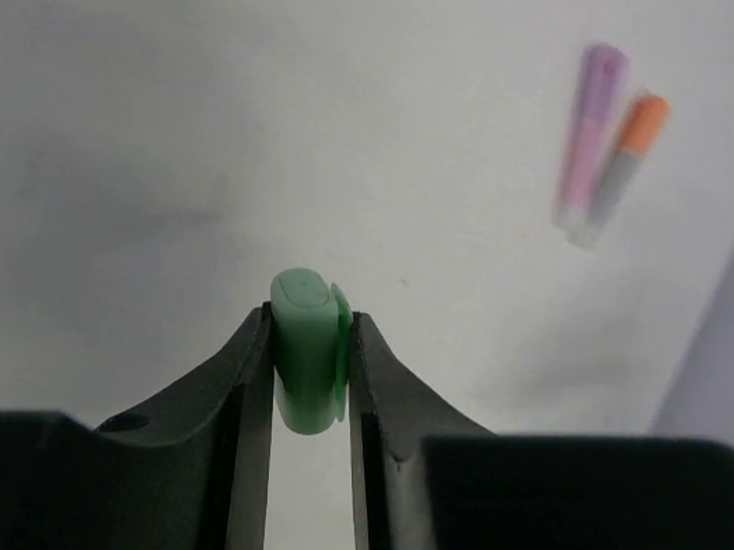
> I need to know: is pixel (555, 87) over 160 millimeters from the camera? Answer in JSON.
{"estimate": true}
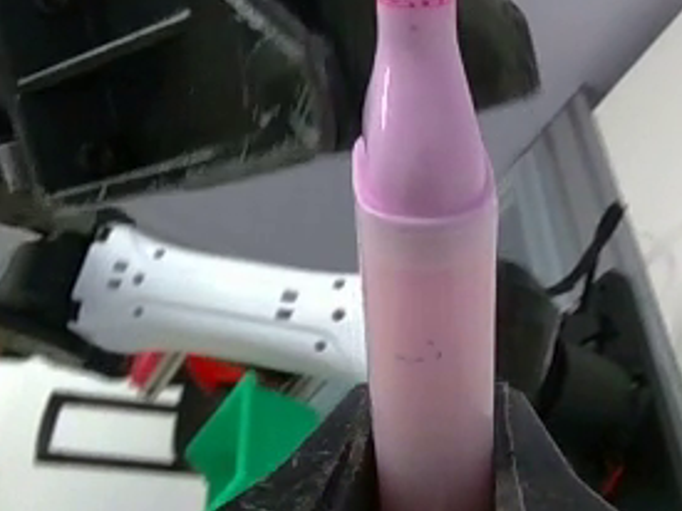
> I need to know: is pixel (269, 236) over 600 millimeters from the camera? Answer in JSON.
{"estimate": true}
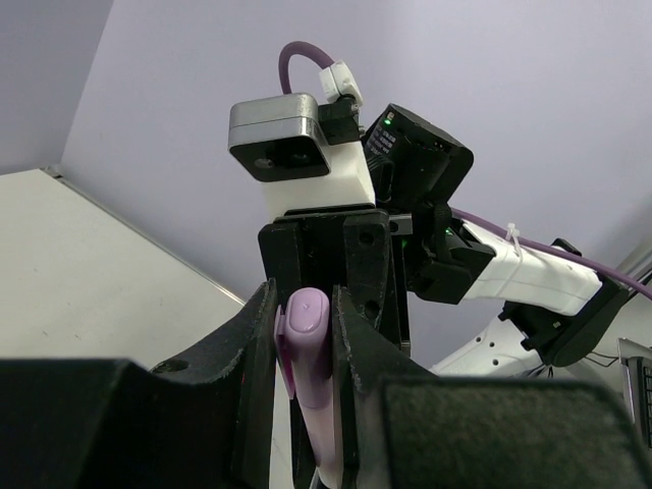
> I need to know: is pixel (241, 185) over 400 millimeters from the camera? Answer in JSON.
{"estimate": true}
